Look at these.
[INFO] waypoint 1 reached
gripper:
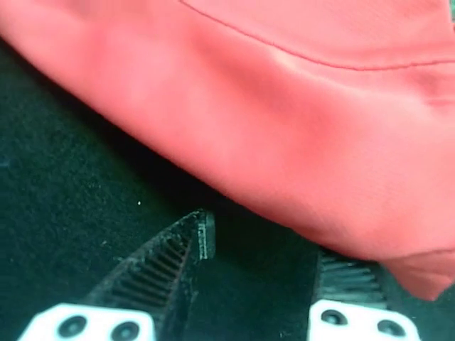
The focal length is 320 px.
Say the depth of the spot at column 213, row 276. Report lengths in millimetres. 143
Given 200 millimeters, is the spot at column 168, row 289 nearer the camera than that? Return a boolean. true
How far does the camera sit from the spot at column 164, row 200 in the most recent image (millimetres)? 140
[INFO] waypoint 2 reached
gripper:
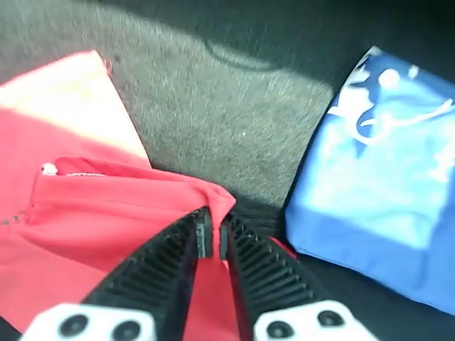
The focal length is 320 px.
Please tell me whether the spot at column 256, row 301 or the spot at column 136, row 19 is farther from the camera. spot at column 136, row 19
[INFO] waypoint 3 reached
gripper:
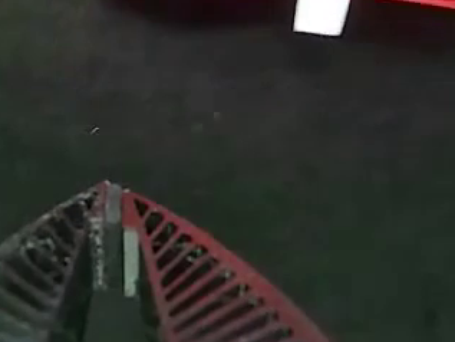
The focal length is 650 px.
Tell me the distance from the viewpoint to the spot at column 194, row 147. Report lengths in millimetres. 274
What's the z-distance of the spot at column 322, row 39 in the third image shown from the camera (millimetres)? 269
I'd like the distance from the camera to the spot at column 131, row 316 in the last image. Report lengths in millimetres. 287
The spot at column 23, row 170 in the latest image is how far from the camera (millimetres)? 264
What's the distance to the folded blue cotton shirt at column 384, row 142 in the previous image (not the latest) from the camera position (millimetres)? 232
